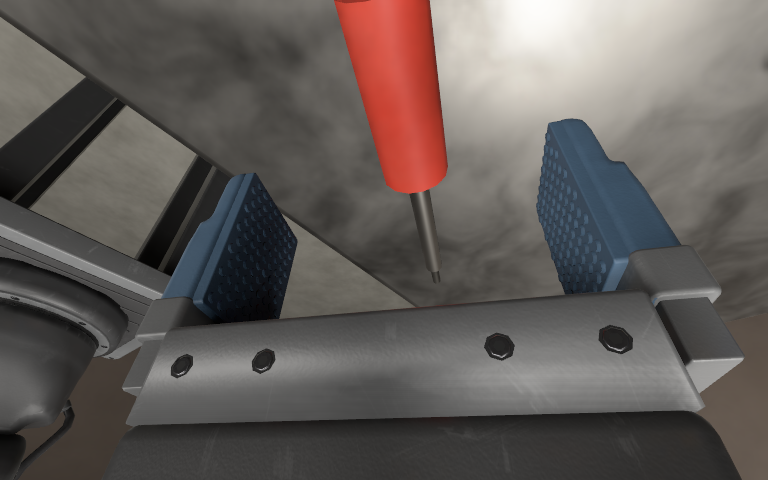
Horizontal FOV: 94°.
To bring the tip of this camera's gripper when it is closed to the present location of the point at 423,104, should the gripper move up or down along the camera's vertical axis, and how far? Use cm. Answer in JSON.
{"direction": "up", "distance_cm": 4.1}

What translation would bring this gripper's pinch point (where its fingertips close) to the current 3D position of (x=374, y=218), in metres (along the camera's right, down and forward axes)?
(-0.013, 0.002, 0.126)

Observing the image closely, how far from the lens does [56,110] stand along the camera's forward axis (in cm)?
30.5

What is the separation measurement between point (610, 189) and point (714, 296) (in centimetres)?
3.0

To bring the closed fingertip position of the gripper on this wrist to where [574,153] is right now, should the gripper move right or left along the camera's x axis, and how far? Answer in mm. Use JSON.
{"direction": "right", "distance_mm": 44}

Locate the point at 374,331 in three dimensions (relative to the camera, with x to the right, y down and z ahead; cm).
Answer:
(-0.2, 1.7, 6.7)

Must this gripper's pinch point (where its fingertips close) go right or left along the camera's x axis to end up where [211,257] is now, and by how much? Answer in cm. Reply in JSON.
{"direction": "left", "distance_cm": 5.5}

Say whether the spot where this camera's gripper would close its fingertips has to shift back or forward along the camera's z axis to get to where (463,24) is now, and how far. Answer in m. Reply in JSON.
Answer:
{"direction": "forward", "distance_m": 0.030}

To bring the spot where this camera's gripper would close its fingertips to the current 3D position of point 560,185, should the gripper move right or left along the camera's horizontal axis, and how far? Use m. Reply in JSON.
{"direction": "right", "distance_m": 0.043}

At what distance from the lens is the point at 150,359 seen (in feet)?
0.27

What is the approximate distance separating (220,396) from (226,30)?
0.16 meters

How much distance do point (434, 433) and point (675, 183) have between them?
0.25 m

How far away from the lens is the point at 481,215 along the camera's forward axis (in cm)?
25.1

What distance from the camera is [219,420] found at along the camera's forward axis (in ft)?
0.21

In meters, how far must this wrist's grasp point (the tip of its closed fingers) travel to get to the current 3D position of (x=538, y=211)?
0.05

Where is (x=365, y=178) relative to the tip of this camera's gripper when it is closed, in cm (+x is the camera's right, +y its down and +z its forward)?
(-1.8, -2.1, 9.9)

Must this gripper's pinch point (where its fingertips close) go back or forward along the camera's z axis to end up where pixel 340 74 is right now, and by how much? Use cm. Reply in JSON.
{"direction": "forward", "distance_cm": 4.9}

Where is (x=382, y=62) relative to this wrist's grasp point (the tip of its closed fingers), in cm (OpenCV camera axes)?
(-0.7, -5.1, 0.9)

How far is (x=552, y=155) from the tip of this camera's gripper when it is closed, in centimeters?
5.0

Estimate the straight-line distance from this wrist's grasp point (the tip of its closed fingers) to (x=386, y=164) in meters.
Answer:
0.06
